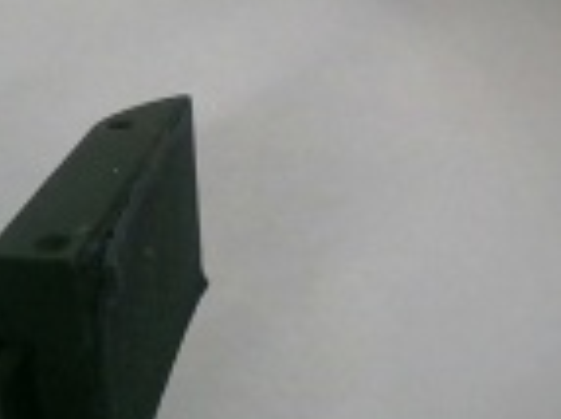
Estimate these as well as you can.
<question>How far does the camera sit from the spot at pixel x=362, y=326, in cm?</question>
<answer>16.8</answer>
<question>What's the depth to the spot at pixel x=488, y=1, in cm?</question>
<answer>21.1</answer>
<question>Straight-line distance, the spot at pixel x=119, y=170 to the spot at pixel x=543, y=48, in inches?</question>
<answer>6.1</answer>
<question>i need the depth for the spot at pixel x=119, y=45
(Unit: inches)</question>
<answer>6.9</answer>
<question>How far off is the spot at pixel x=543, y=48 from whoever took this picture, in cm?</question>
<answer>21.0</answer>
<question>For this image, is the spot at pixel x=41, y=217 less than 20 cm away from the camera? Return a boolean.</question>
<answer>True</answer>
